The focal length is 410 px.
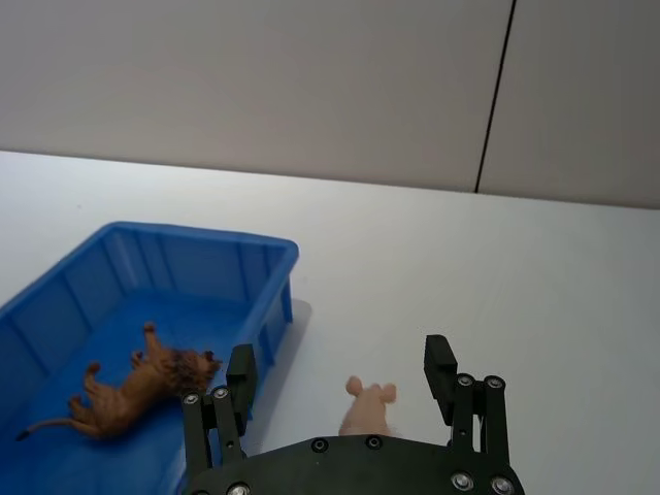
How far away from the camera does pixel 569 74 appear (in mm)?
434

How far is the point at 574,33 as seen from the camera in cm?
41.2

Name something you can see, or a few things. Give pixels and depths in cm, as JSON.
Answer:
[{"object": "pink doll", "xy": [368, 405], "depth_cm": 23.6}]

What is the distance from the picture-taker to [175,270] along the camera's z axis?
366 mm

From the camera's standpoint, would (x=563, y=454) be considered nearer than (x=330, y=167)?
Yes

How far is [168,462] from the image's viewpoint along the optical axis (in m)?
0.26

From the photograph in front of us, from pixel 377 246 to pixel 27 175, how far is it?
1.749ft

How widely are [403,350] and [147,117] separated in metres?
0.50

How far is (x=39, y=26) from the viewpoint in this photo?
0.55m

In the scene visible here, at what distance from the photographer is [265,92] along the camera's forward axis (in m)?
0.53

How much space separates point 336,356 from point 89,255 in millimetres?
219

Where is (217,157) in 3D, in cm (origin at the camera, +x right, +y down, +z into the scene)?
(-16.6, -13.5, 60.6)

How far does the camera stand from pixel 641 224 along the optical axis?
1.514 ft

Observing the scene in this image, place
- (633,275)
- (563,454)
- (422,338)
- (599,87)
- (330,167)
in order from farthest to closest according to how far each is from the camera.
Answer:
1. (330,167)
2. (599,87)
3. (633,275)
4. (422,338)
5. (563,454)

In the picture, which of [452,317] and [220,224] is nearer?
[452,317]

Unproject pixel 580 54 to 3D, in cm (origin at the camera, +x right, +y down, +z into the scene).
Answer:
(26.4, -20.3, 42.1)

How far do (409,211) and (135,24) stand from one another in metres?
0.42

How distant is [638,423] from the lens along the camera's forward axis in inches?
10.77
